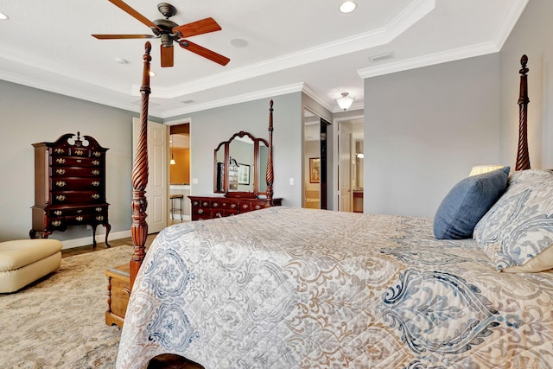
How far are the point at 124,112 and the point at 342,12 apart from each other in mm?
4493

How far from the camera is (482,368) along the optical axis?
747 mm

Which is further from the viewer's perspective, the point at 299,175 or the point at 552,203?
the point at 299,175

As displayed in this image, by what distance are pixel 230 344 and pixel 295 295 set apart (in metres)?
0.41

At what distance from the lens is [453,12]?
7.72 feet

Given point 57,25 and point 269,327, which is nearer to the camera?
point 269,327

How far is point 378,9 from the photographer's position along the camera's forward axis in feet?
8.15

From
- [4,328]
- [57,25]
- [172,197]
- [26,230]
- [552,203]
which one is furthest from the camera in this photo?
[172,197]

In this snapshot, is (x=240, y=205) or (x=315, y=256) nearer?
(x=315, y=256)

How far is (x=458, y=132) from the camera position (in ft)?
10.1

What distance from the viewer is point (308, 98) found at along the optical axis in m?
4.30

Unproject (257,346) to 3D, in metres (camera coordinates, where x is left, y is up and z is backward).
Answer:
(0.08, -0.68, -1.09)

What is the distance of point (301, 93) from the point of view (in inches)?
160

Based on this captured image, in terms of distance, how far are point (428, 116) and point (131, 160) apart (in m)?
5.23

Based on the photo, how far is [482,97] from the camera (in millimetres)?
2955

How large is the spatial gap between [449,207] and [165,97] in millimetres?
4741

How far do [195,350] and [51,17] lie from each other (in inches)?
136

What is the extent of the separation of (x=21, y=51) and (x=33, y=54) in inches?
4.7

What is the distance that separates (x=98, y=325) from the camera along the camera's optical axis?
6.61ft

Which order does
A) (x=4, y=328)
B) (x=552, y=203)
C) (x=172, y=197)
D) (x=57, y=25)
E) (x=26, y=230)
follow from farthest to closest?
(x=172, y=197), (x=26, y=230), (x=57, y=25), (x=4, y=328), (x=552, y=203)

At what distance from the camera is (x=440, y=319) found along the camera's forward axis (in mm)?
815

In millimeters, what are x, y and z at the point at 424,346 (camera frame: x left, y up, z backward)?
(-473, -519, -824)

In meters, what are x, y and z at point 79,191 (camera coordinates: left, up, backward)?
(3.11, -0.11, -4.08)
